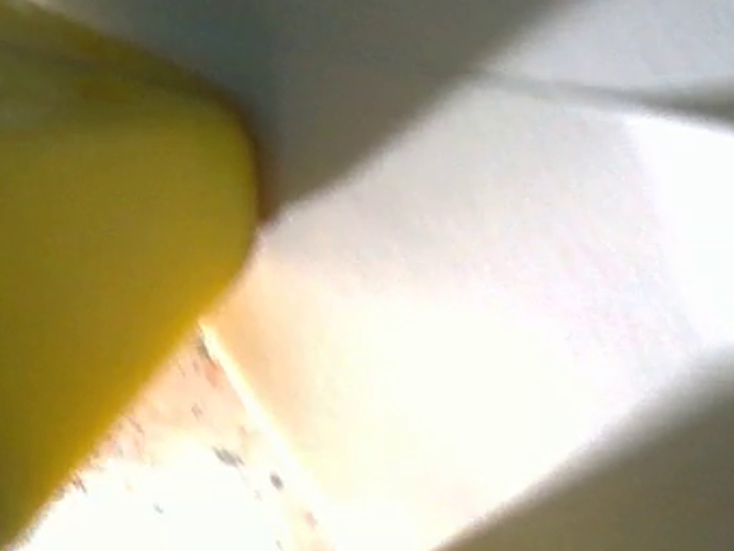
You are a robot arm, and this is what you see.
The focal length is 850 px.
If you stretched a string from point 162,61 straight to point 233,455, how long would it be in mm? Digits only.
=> 43
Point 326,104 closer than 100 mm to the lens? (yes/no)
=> Yes.
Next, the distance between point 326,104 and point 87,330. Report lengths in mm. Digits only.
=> 28
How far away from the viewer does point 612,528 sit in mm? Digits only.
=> 68
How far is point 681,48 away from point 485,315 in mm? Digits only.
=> 25
